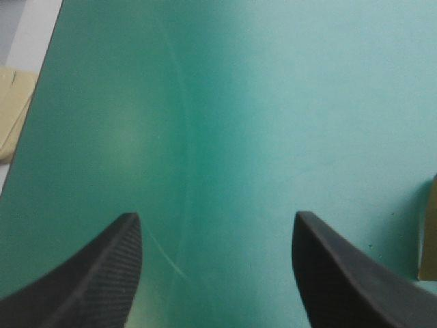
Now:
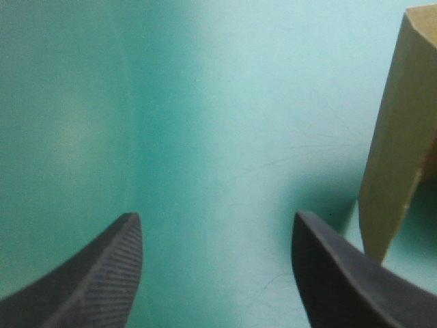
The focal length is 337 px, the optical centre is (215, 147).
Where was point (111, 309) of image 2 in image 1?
on the gripper
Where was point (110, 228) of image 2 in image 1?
on the gripper
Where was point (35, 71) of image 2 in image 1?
[95, 78]
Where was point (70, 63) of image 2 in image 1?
[127, 69]
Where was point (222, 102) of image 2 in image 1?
[274, 103]
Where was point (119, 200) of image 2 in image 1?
[177, 199]
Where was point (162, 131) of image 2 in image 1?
[216, 132]
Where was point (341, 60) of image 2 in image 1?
[397, 57]
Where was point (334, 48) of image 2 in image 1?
[389, 45]
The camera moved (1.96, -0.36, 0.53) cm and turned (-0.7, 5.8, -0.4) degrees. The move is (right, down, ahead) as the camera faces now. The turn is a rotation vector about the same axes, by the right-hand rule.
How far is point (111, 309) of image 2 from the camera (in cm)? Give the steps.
In image 1: it moves with the camera, so can't triangulate
Depth ≈ 9.0 cm
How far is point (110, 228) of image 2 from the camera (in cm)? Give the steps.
In image 1: it moves with the camera, so can't triangulate
Depth ≈ 10.3 cm
